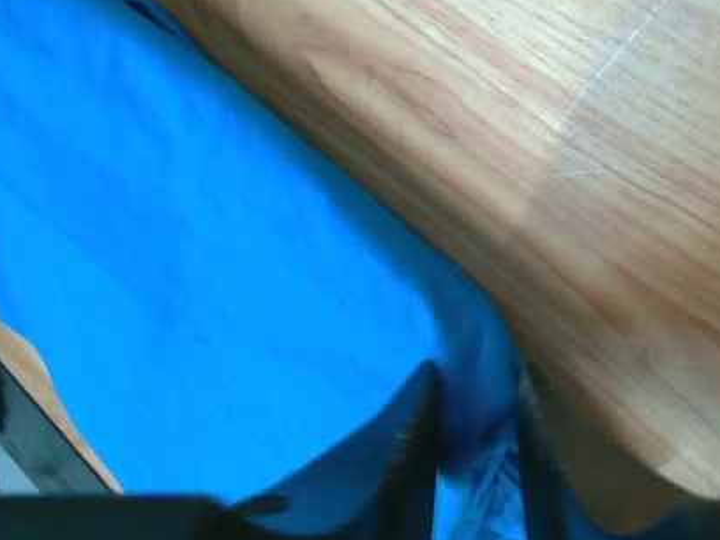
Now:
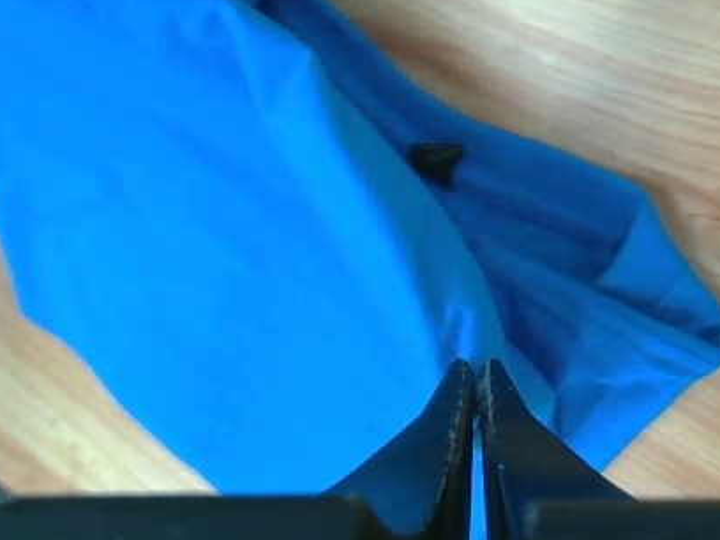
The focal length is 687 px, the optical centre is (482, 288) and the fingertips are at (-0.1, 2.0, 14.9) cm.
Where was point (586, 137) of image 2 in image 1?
[590, 241]
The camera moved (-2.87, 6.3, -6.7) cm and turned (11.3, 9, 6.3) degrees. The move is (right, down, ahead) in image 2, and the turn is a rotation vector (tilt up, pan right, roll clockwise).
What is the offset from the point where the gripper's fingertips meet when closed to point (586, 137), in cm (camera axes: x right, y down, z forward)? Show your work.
Match in image 1: (590, 241)
Lens distortion: small
With the camera's turn undone = (590, 241) rotated by (-11.3, -9, -6.3) degrees = (483, 371)
Parallax in y = 371 - 137 = 234 px
Pixels from centre = 371 - 288 = 83 px
Depth = (focal length · move down - pixels from centre · move ahead) / parallax = (687 · 6.3 - 83 · (-6.7)) / 234 = (4328.1 - (-556.1)) / 234 = 4884.2 / 234 = 20.9 cm
Right of the camera = (x - centre x) · depth / focal length = (586 - 482) · 20.9 / 687 = 3.2 cm
Down from the camera = (y - centre y) · depth / focal length = (137 - 288) · 20.9 / 687 = -4.6 cm
From the fingertips = (right, down, depth) - fingertips = (3.2, -4.6, 20.9) - (-0.1, 2.0, 14.9) = (3.3, -6.6, 6.0) cm
Between the fingers? no
